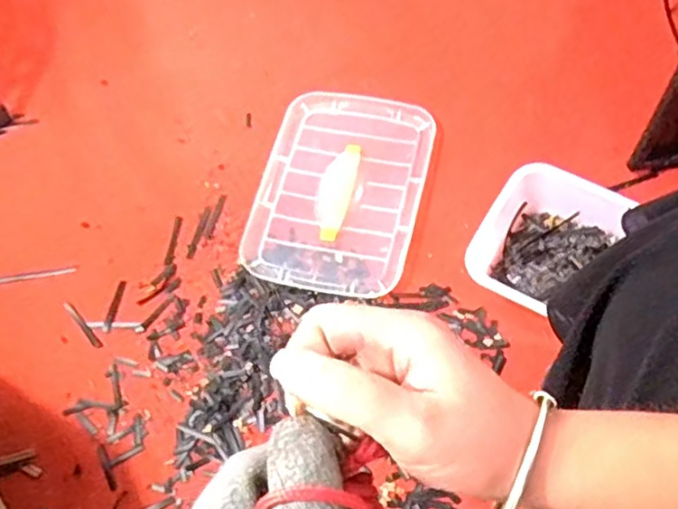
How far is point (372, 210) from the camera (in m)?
1.03
